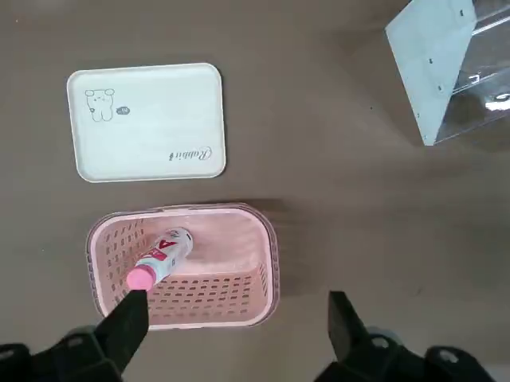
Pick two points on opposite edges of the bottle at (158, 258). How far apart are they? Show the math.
Physical span ≈ 5.3 cm
Edge pixels: (149, 250), (172, 271)
Span in pixels = √((172 - 149)² + (271 - 250)²) = 31 px
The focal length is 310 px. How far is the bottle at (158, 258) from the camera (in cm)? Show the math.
Distance from the camera = focal length × physical span / span in pixels = 310 × 5.3 / 31 = 53.0 cm
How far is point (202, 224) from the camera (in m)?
0.639
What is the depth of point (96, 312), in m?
0.685
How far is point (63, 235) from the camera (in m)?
0.661
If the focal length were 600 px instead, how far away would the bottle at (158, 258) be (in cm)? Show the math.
Distance from the camera = focal length × physical span / span in pixels = 600 × 5.3 / 31 = 102.6 cm
